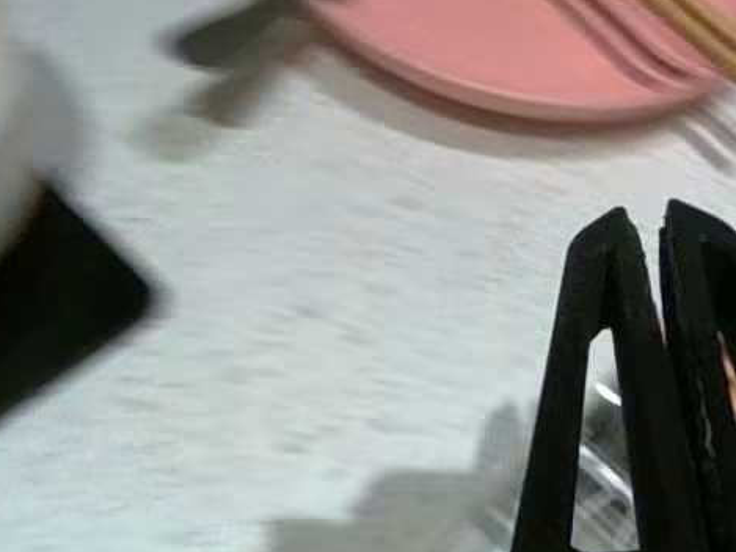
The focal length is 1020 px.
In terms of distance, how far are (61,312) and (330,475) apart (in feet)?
0.274

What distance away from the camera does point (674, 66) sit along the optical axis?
0.354 metres

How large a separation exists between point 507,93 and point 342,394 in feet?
0.368

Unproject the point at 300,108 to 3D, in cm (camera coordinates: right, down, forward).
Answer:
(-2.0, -5.3, 33.8)

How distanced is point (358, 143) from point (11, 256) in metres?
0.104

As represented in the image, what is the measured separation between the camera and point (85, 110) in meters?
0.332

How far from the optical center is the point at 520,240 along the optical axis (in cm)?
31.3

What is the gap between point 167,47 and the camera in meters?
0.349

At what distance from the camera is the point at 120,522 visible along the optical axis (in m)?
0.261

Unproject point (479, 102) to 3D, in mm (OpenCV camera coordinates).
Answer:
(36, -55, 328)

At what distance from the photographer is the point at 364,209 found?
0.317m

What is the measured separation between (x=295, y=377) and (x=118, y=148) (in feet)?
0.306

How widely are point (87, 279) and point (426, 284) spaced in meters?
0.091

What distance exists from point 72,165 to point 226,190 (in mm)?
43

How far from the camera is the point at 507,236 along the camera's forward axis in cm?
31.5

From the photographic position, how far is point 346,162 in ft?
1.072

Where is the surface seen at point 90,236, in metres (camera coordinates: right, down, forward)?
(-0.074, -0.011, 0.302)

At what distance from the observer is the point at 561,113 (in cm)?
32.9
